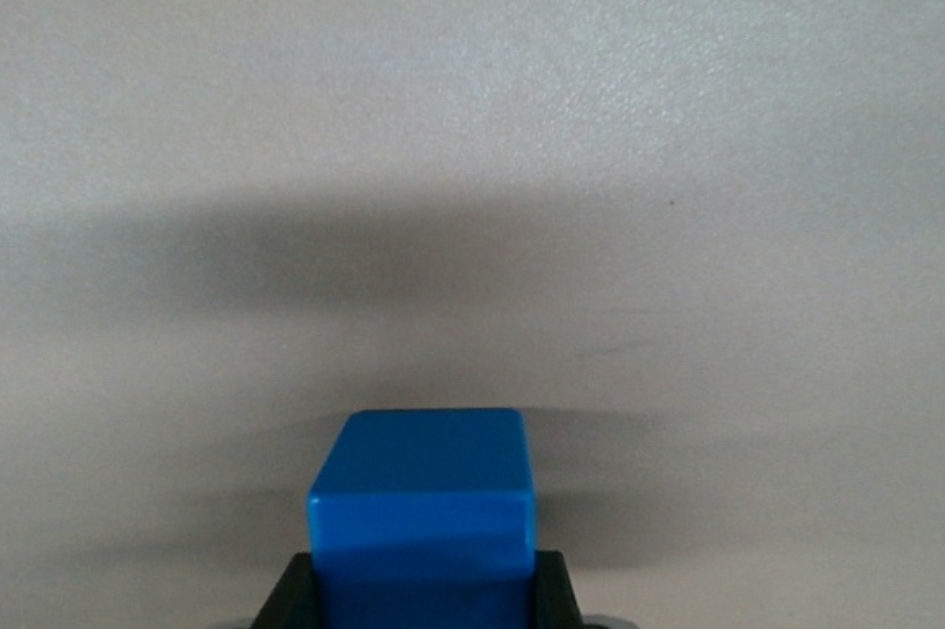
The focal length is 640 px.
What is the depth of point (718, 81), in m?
0.16
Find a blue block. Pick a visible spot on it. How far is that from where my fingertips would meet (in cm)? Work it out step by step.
Where the fingertips would meet: at (427, 580), depth: about 16.4 cm
Blue block: at (423, 493), depth: about 13.7 cm
Forward = object depth - fingertip depth = 13.7 - 16.4 = -2.7 cm
Right of the fingertips: about 0.1 cm
Down from the fingertips: about -2.9 cm
Distance = sqrt(forward^2 + right^2 + down^2) = sqrt((-2.7)^2 + 0.1^2 + (-2.9)^2) = 4.0 cm
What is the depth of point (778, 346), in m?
0.17
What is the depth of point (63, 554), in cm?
19.8
